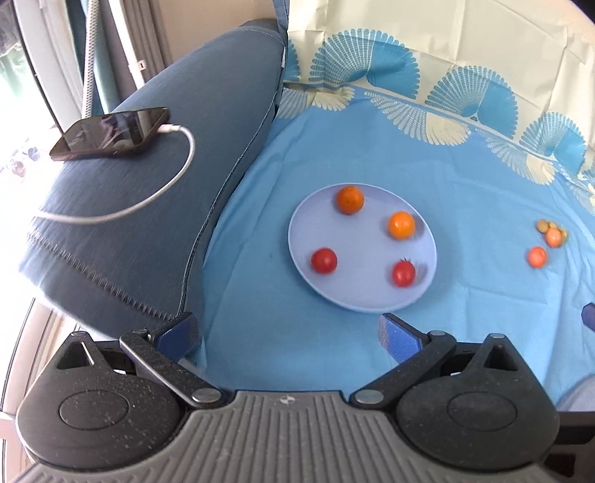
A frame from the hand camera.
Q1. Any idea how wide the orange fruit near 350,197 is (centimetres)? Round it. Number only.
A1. 4

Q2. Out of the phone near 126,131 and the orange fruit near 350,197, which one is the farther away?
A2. orange fruit

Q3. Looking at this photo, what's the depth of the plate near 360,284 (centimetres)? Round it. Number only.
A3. 33

